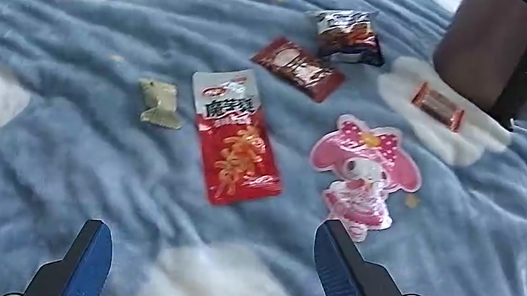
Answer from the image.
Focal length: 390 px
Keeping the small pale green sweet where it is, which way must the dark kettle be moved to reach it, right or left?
Left
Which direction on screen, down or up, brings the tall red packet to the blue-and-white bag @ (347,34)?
Up
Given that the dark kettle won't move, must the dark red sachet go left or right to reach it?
Right
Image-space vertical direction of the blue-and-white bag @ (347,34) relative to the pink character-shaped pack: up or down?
Up
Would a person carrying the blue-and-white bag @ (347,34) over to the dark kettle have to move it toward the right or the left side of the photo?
Right
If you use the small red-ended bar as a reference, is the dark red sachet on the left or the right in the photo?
Left
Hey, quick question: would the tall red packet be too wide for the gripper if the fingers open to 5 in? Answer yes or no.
No
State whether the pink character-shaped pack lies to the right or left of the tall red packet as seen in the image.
Right
